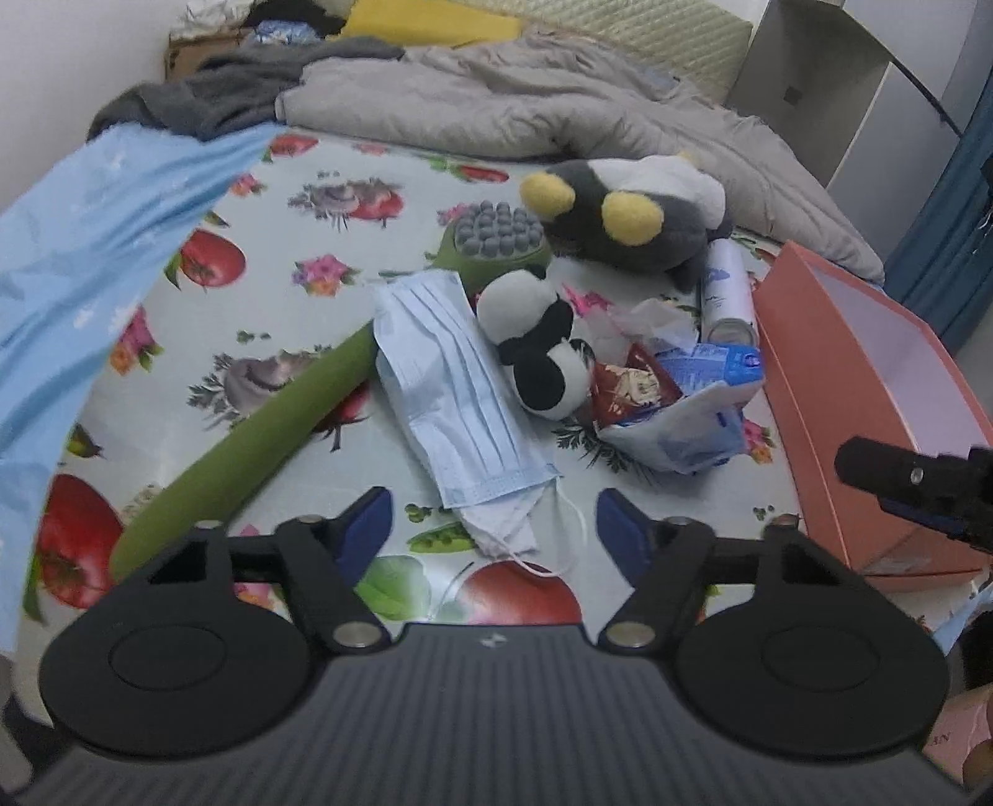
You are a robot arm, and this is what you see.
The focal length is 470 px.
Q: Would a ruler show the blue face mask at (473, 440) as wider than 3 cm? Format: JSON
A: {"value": true}
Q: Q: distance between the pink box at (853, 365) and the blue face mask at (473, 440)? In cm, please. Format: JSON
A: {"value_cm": 31.6}
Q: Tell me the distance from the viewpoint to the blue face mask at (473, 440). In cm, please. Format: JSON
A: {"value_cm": 27.7}
